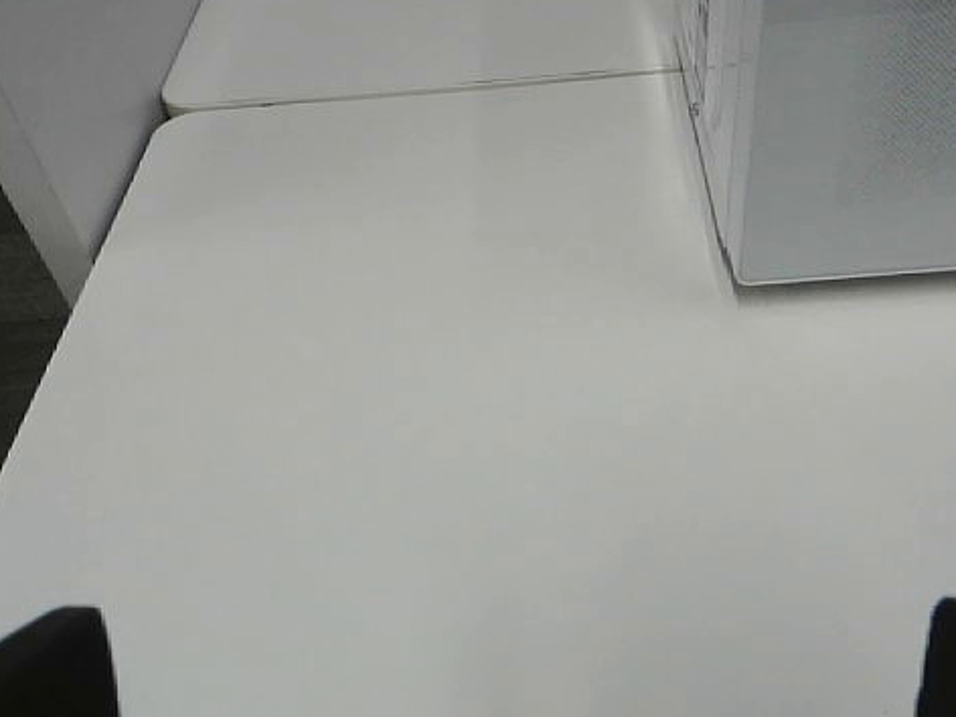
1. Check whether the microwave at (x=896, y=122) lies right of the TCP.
yes
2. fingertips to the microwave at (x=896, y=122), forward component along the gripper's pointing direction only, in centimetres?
Something like 35.0cm.
